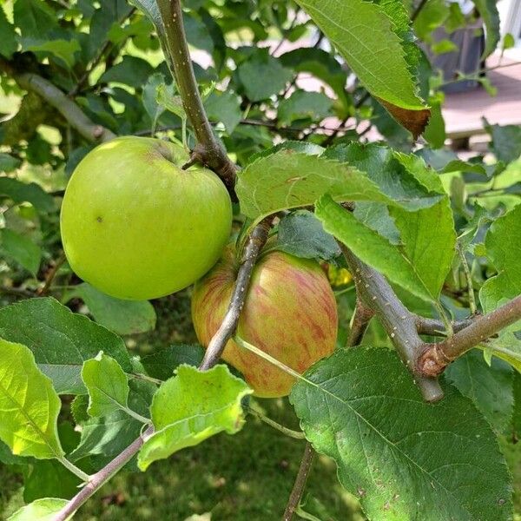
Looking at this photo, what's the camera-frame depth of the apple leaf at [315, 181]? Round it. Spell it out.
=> thirty-six centimetres
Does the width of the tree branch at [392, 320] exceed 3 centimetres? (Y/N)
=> N
